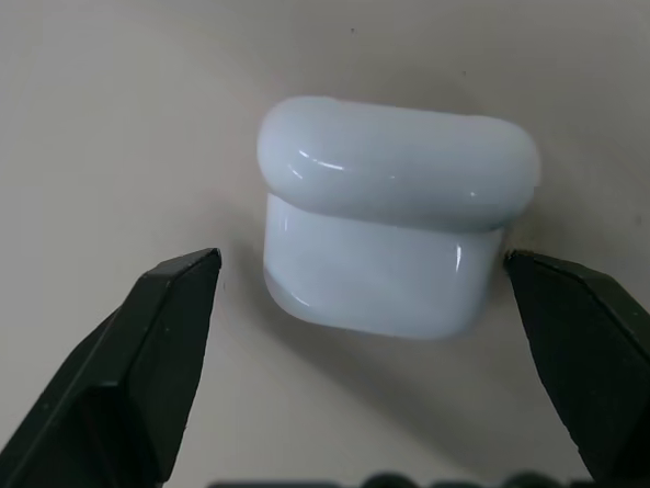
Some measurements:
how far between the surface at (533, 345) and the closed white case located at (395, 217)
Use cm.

Close to 4.0cm.

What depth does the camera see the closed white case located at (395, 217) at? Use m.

The camera is 0.077m from the closed white case located at (395, 217).

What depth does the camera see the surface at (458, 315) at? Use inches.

The camera is 3.5in from the surface at (458, 315).

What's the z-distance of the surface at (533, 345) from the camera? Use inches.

Somewhere near 3.4in.

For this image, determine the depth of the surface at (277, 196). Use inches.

Maybe 3.3in.

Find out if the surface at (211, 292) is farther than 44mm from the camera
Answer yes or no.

yes

